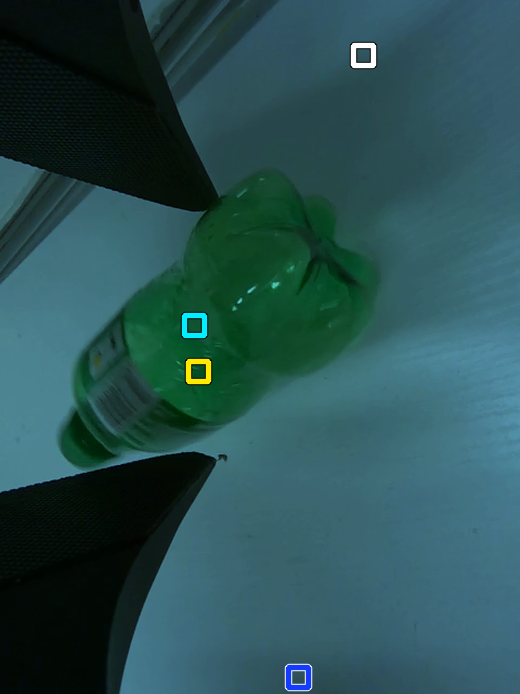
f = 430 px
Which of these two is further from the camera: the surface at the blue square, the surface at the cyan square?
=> the surface at the blue square
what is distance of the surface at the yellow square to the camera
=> 129mm
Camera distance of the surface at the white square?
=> 140mm
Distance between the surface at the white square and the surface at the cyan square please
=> 107mm
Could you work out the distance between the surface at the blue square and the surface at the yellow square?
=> 155mm
